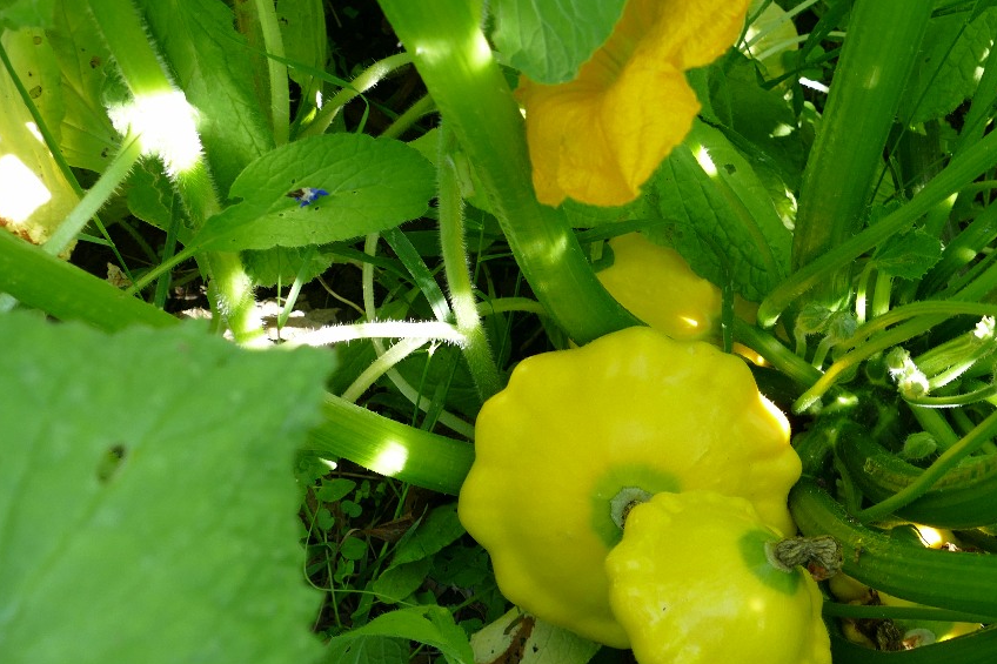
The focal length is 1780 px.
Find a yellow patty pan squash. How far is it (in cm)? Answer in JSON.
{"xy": [614, 461], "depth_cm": 66.8}
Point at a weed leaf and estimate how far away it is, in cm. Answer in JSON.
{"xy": [345, 202], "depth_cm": 65.4}
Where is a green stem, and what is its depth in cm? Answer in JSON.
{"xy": [167, 135], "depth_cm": 65.1}
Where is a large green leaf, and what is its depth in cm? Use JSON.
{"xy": [206, 66], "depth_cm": 69.4}
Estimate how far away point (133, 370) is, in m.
0.463
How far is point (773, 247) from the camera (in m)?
0.722
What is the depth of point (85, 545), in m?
0.450
